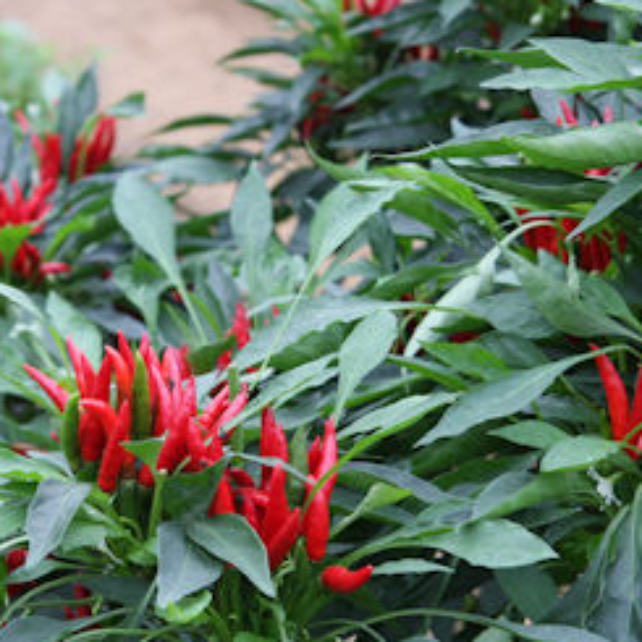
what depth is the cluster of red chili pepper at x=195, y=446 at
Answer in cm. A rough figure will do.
approx. 70 cm
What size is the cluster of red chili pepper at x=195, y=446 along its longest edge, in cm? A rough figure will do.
approx. 15 cm
